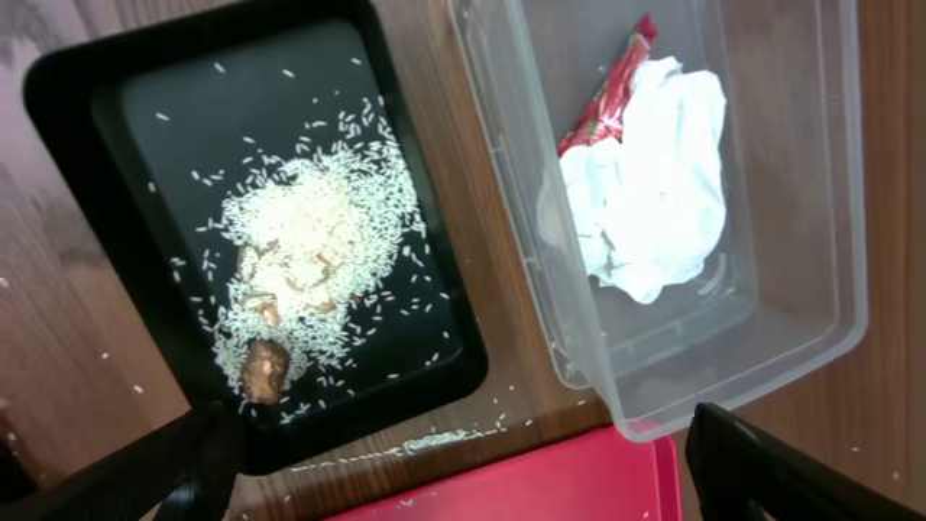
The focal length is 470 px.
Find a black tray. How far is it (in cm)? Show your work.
Position in the image: (174, 130)
Edges: (120, 276), (427, 176)
Size in the image = √((427 - 120)² + (276 - 176)²) = 323 px
Physical size ≈ 19.1 cm
Distance from the camera = focal length · physical size / size in the image = 470 · 19.1 / 323 = 27.8 cm
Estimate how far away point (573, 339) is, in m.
0.352
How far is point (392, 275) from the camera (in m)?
0.334
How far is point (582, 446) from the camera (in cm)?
40.5
